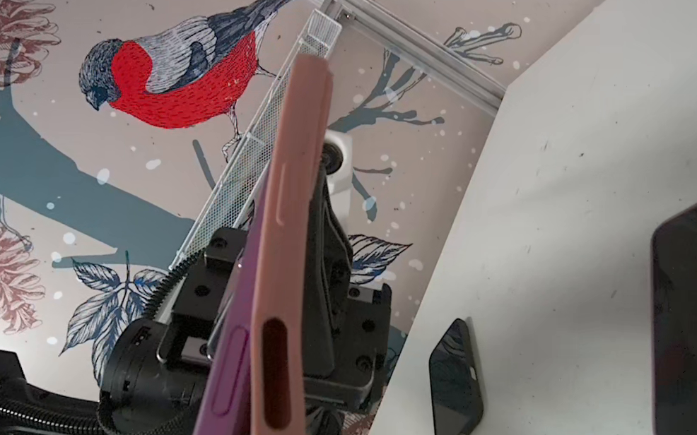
**Depth estimate for the pink case at (288, 256), please. I need it in inches. Roughly is fine. Say it as you would aloud.**
four inches

**Is the gap between the camera and pixel (580, 411) smaller than 10 inches? True or false?**
false

**Tell me by how much pixel (660, 170) is farther from the camera than pixel (297, 229). I need it in inches. Roughly is fine. Say it as you would aloud.**
ten inches

**What's the length of the vector from pixel (575, 197) to the pink case at (288, 256)? I need it in inches. Roughly is fine. Say it as you would aloud.**
seventeen inches

**Work out whether the purple phone at (220, 373) or the small black phone at (457, 387) is the more distant one.**
the small black phone

